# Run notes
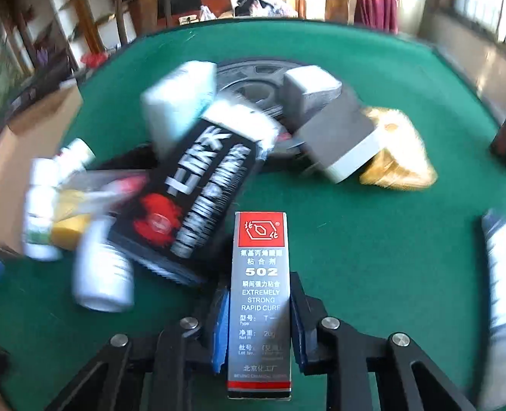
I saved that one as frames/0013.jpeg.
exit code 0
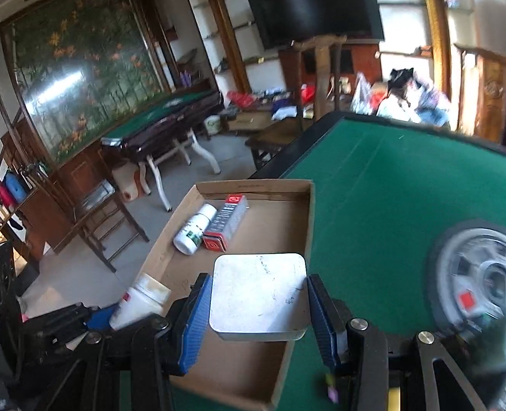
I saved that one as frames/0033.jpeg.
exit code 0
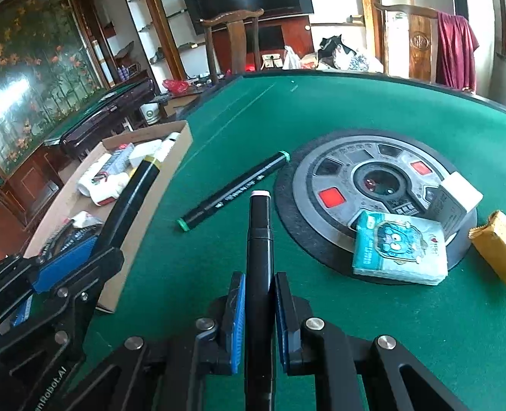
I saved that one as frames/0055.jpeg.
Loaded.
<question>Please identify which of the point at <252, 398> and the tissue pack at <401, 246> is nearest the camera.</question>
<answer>the point at <252, 398></answer>
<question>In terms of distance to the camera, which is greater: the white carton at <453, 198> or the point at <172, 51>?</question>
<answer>the point at <172, 51></answer>
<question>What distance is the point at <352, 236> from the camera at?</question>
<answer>around 19.0 cm</answer>
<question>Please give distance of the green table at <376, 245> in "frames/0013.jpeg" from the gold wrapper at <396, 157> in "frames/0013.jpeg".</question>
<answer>around 6.0 cm</answer>
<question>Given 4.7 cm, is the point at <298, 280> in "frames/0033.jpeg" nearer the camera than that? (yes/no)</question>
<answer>no</answer>
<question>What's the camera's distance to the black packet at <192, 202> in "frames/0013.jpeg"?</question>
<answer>around 10.9 cm</answer>
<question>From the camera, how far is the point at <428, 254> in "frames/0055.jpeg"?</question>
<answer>around 13.8 cm</answer>
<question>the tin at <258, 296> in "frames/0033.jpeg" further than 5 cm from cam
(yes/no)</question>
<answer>yes</answer>
